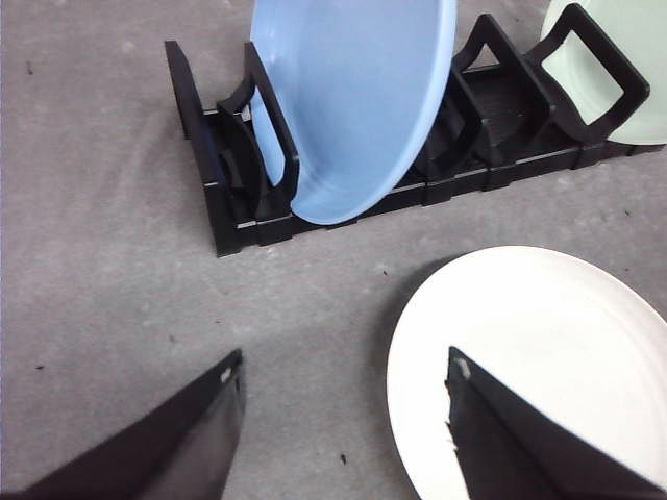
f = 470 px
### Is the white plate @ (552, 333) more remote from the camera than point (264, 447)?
yes

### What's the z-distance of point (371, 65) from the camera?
approximately 26.8cm

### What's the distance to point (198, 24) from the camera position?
approximately 42.2cm

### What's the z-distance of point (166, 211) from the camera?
approximately 32.6cm

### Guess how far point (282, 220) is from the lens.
approximately 31.1cm

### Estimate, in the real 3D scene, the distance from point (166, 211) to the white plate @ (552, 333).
approximately 27.9cm

